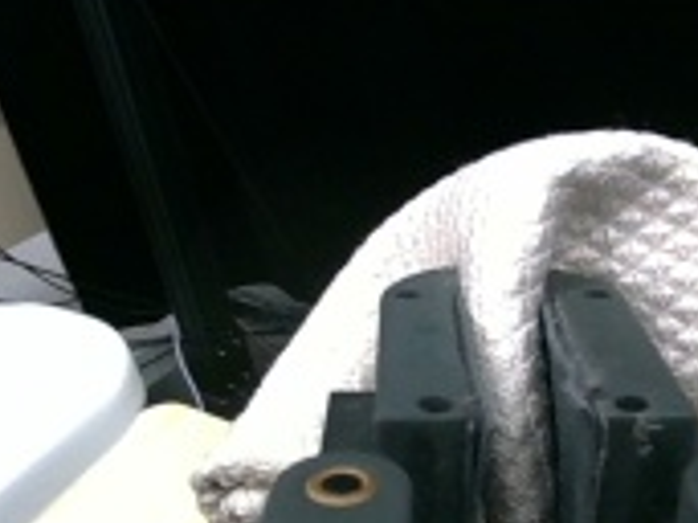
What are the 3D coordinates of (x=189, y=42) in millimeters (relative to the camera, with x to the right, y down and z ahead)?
(-244, -339, 1411)

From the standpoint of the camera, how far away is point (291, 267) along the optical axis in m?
1.56

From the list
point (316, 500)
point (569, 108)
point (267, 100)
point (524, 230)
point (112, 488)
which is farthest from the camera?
point (267, 100)

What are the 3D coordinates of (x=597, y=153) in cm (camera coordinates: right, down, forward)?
(3.1, -1.3, 10.7)

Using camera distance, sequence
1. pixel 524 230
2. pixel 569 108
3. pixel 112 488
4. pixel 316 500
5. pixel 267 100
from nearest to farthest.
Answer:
1. pixel 316 500
2. pixel 524 230
3. pixel 112 488
4. pixel 569 108
5. pixel 267 100

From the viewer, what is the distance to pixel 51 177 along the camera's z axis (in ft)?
4.97

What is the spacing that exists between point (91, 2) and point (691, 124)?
90.4 centimetres

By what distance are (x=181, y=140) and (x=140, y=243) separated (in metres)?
0.22

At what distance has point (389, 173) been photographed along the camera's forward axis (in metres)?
1.31

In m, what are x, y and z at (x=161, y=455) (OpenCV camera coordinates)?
(-0.125, 0.131, 0.607)

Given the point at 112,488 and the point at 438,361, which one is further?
the point at 112,488

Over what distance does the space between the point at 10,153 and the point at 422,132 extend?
0.87 m

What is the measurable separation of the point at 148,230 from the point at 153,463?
39.82 inches

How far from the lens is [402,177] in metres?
1.30

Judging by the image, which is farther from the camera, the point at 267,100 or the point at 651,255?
the point at 267,100

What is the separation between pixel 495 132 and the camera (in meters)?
1.16

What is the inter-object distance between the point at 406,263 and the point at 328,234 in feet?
4.40

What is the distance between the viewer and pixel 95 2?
1.38m

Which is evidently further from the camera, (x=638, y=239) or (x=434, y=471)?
(x=638, y=239)

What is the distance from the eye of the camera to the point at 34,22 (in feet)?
4.59

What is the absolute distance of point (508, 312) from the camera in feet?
0.33

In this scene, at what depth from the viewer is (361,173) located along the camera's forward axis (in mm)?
1344

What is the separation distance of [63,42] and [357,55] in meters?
0.49
